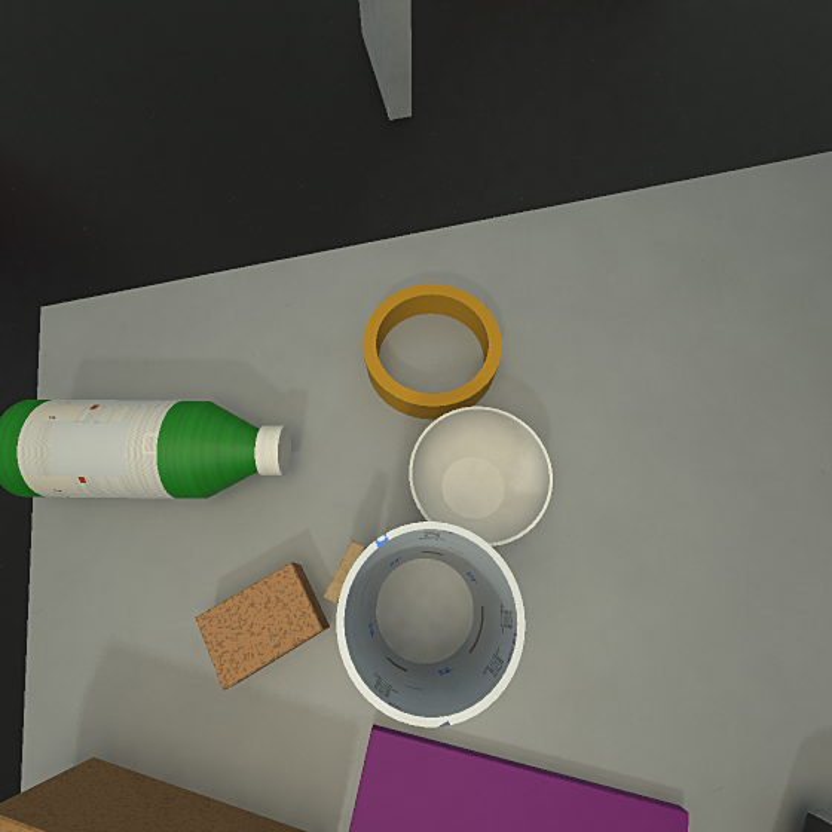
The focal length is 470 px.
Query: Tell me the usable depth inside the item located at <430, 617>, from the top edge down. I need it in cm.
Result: About 12 centimeters.
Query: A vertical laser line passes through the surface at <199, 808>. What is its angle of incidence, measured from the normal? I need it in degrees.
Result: About 90°.
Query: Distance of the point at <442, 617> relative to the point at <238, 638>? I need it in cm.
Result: About 11 centimeters.
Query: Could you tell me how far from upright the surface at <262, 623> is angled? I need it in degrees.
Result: About 90°.
